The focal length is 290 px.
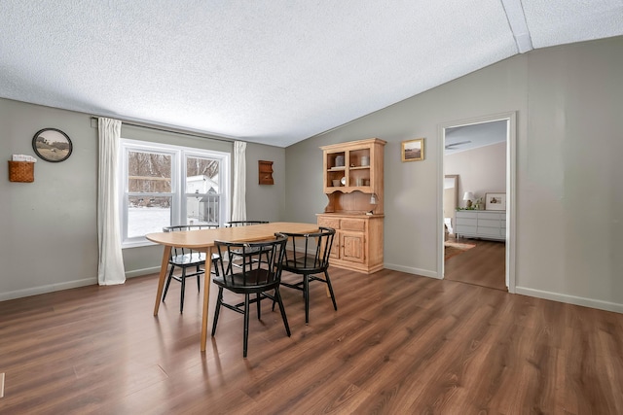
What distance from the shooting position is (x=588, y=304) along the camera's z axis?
2975 millimetres

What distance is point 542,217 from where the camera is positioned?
3.24m

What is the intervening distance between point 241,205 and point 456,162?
20.5 feet

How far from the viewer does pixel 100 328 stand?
2467 millimetres

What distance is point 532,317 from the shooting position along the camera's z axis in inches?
106

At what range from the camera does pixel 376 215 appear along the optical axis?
4305mm

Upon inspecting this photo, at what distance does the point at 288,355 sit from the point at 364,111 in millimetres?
3699

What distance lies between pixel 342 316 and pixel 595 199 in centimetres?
287

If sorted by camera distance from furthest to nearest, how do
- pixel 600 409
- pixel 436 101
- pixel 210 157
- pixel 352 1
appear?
1. pixel 210 157
2. pixel 436 101
3. pixel 352 1
4. pixel 600 409

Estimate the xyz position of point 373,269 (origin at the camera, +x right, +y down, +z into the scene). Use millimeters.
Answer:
(916, 924, 4266)

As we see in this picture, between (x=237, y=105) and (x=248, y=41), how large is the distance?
1257mm

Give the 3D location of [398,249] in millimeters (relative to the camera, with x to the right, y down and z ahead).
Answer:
(1321, 635, 4363)

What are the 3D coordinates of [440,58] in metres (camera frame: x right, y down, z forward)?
(1.45, -1.68, 3.24)

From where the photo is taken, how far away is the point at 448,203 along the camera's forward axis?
822 centimetres

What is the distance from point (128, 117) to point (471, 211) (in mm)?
7427

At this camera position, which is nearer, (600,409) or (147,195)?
(600,409)

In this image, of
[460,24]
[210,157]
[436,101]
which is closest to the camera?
[460,24]

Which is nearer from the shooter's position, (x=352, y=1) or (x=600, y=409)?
(x=600, y=409)

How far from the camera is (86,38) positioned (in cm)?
228

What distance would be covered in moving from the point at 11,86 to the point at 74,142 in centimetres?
79

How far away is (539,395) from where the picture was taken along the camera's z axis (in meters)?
1.64

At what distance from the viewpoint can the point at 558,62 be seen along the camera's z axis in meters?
3.13

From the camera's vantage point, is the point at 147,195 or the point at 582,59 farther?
the point at 147,195
